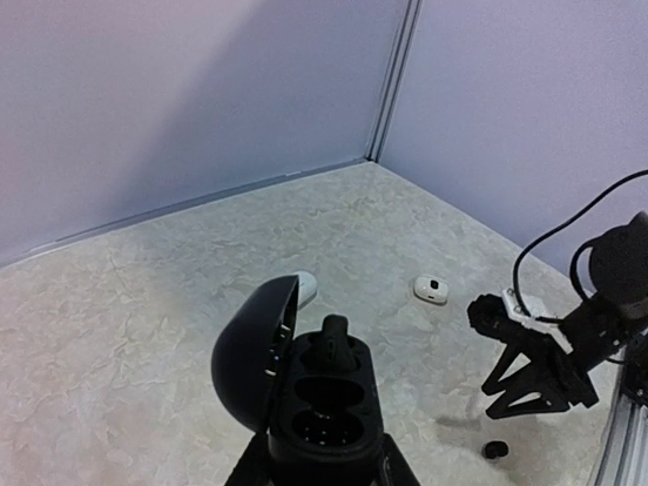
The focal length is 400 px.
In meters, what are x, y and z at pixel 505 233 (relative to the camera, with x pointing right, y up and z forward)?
(0.418, 0.023, 0.860)

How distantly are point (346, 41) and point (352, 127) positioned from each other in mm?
226

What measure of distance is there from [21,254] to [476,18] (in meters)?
0.968

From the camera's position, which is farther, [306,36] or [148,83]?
[306,36]

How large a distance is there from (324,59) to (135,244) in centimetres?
50.5

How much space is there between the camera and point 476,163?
0.863 m

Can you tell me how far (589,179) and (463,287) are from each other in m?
0.385

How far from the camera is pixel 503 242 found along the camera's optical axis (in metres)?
0.779

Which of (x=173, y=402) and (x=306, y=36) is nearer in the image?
(x=173, y=402)

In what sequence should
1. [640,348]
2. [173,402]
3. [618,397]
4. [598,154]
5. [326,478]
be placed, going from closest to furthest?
[326,478] → [173,402] → [618,397] → [640,348] → [598,154]

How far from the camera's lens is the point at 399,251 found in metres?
0.664

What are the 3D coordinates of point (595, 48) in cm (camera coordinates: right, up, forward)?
(53.3, 38.0, 59.5)

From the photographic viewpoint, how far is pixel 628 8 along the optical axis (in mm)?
518

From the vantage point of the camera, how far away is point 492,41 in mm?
741

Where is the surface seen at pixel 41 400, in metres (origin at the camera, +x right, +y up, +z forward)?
(-0.281, -0.157, 0.308)

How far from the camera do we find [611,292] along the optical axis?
23.0 cm

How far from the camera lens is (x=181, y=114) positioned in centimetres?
58.4

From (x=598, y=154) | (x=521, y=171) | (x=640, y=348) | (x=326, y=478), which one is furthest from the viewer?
(x=521, y=171)

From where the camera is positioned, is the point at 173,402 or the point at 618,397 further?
the point at 618,397

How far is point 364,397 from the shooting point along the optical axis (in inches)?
3.32

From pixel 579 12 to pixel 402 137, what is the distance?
20.99 inches

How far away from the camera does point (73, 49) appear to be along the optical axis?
1.318 feet

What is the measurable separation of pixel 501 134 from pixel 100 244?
2.637 ft
